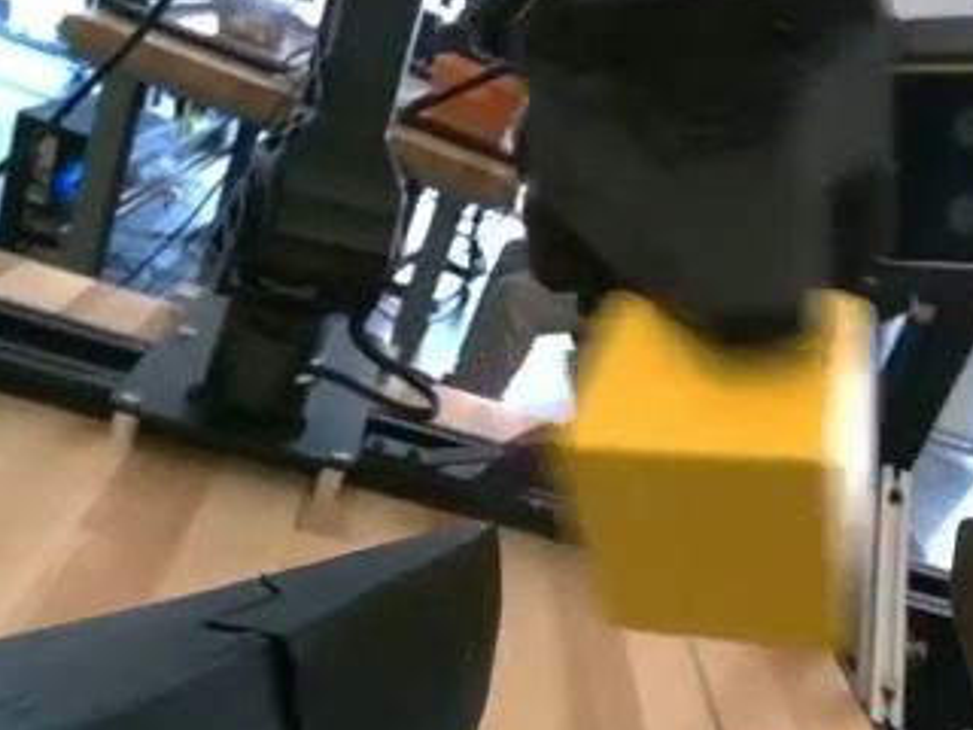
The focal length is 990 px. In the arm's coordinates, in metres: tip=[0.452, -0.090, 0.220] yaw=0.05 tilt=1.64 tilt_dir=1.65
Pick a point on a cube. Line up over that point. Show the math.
Cube: at (713, 463)
Spot straight below the gripper: (726, 567)
Error right in the picture ~ -0.007 m
Error up in the picture ~ -0.007 m, after correcting for the viewing angle (in raw pixels, the point is above the landing spot)
Picture right, in the arm's axes = (cos(yaw), sin(yaw)) = (cos(0.05), sin(0.05)) = (0.999, 0.050)
Picture up, in the arm's axes = (-sin(yaw), cos(yaw)) = (-0.050, 0.999)
Move = error right * picture right + error up * picture up = -0.007 * (0.999, 0.050) + (-0.007) * (-0.050, 0.999) = (-0.007, -0.007) m
Target = tip + move = (0.452, -0.090) + (-0.007, -0.007) = (0.445, -0.097) m
Length of the move = sqrt((-0.007)**2 + (-0.007)**2) = 0.010 m
Lined up before moving (within 0.02 m)? 0.010 < 0.02, so yes
